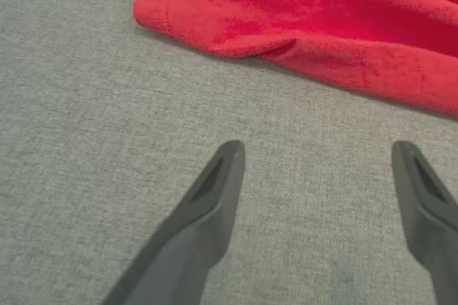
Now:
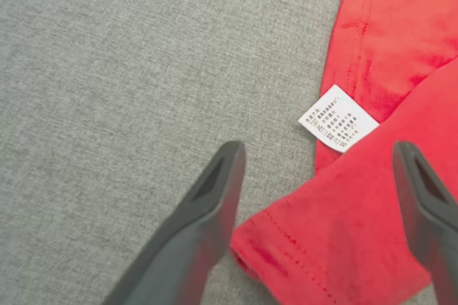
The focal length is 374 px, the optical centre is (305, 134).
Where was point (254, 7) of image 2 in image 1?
[207, 136]
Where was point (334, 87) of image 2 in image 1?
moved
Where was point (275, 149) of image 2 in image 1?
out of view
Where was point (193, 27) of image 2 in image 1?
[135, 182]
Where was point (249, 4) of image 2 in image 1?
[202, 133]
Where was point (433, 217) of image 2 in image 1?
on the gripper
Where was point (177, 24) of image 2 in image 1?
[116, 182]
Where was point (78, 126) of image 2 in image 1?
out of view
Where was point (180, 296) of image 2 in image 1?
on the gripper
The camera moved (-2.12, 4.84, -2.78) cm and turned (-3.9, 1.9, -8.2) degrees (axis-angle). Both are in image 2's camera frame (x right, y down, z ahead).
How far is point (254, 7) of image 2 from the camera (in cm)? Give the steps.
In image 1: (207, 136)
Lens distortion: small
With the camera's turn undone = (207, 136) rotated by (3.9, -1.9, 8.2) degrees = (196, 95)
Parallax in y = 95 - 7 = 88 px
Pixels from centre = 95 - 134 = -39 px
Depth = (focal length * move down - pixels from centre * move ahead) / parallax = (374 * 4.84 - (-39) * (-2.78)) / 88 = (1810.16 - 108.42) / 88 = 1701.74 / 88 = 19.3 cm
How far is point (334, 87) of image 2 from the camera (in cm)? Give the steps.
In image 1: it moved, so can't triangulate
Depth ~ 17.0 cm
